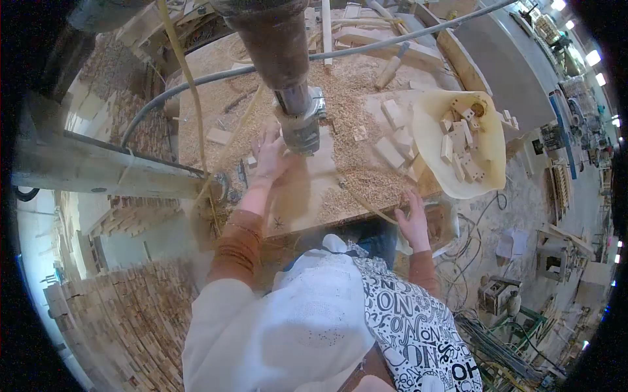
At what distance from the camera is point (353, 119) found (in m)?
0.556

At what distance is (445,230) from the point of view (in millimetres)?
970

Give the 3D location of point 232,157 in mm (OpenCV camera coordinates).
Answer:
(-257, -98, 548)

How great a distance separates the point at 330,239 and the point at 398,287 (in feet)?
0.968

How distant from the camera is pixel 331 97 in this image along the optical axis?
0.555 metres

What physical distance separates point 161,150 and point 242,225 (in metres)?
1.497

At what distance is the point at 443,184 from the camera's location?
0.493m

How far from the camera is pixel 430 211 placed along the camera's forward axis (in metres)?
1.016

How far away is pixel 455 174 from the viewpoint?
1.819 ft

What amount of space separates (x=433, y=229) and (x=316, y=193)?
0.882 meters

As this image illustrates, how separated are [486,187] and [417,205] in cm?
37.3

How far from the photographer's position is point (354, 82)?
600 mm

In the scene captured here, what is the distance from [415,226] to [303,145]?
0.325 m

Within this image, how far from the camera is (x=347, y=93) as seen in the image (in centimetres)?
56.8

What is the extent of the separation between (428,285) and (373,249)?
1.106m

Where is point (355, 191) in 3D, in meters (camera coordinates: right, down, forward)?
(0.098, 0.002, 0.544)

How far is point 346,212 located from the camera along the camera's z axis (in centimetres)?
54.7

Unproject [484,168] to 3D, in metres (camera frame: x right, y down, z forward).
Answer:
(0.618, -0.082, 0.562)
